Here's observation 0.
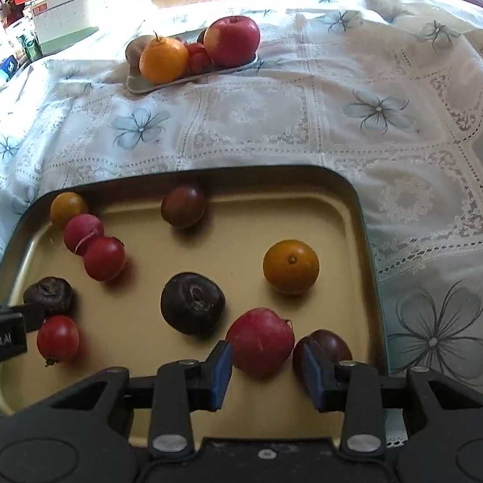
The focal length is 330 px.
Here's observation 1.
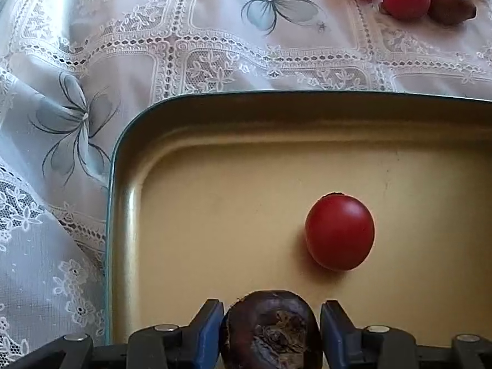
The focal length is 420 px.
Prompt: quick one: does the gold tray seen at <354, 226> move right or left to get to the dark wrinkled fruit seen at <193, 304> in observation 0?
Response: Left

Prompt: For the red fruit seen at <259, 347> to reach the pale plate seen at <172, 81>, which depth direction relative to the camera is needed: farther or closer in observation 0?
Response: Farther

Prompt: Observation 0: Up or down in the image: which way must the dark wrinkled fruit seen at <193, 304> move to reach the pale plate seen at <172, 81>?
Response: Up

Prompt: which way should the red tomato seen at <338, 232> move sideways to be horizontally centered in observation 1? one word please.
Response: Left

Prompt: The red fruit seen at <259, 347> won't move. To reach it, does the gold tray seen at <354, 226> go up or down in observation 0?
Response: Down

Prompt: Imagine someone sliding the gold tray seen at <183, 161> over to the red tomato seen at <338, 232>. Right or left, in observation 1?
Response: Right

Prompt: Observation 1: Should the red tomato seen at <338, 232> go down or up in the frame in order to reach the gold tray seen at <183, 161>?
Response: Up

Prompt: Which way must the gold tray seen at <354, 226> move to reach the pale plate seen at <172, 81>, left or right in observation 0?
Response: Left

